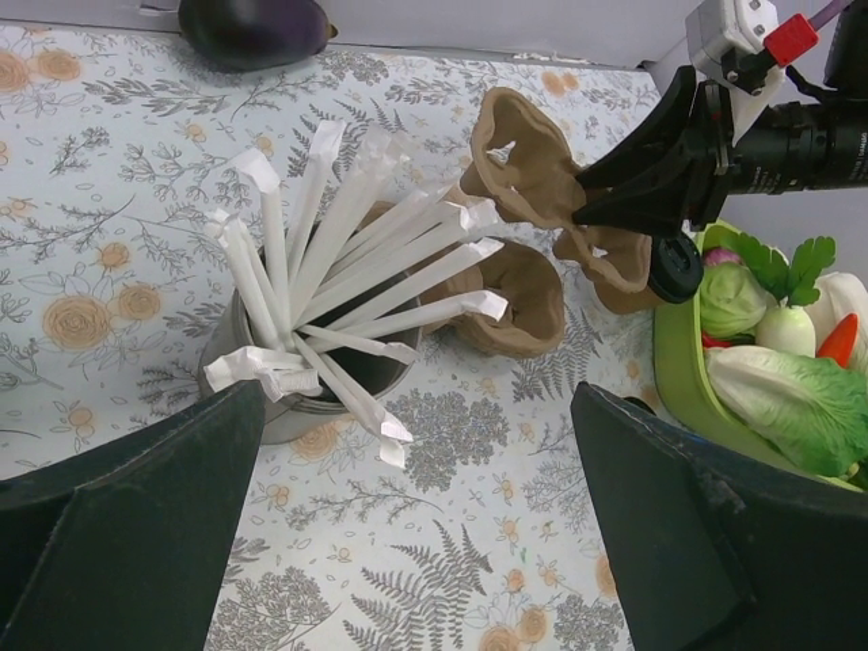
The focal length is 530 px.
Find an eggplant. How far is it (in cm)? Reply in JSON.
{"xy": [242, 34], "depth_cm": 43.6}
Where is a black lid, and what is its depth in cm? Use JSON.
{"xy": [676, 261], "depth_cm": 54.9}
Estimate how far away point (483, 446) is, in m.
0.489
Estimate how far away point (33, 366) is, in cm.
34.2
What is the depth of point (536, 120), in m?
0.426
